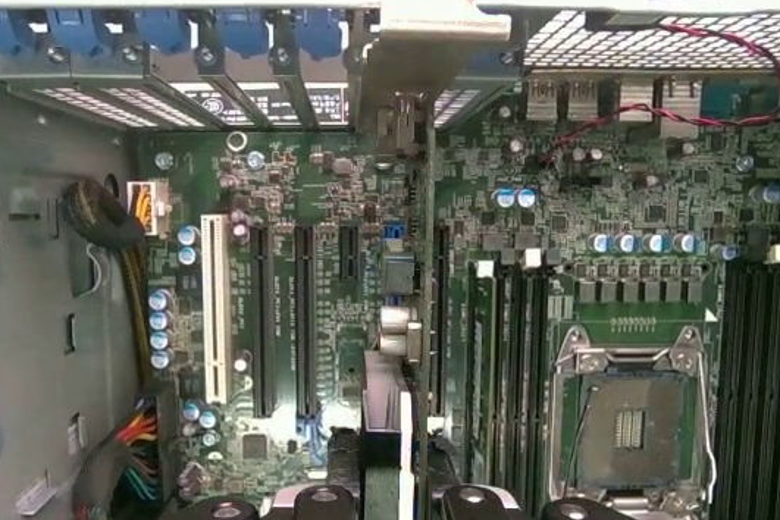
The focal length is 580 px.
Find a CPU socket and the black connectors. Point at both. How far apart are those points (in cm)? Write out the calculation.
CPU socket: pixel (627, 428), depth ≈ 28.0 cm
Black connectors: pixel (306, 316), depth ≈ 27.2 cm
Difference across the image ≈ 16.5 cm
Depth difference = 28.0 - 27.2 = 0.8 cm
Total distance = √(difference across the image² + depth difference²) = √(16.5² + 0.8²) = 16.5 cm
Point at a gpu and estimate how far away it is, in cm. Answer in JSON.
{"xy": [388, 456], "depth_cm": 12.7}
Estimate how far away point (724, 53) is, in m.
0.204
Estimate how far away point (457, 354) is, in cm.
27.5
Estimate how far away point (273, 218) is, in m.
0.268
